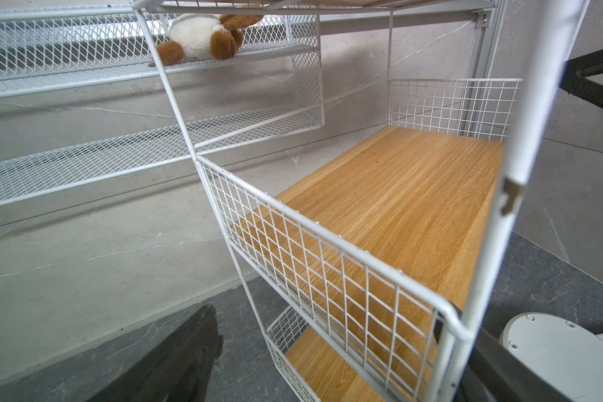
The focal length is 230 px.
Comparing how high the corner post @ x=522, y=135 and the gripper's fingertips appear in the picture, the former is higher.
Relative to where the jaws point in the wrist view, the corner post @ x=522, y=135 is 77 millimetres up.
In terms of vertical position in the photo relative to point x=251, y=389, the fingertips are further up.
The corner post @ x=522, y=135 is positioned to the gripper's right.
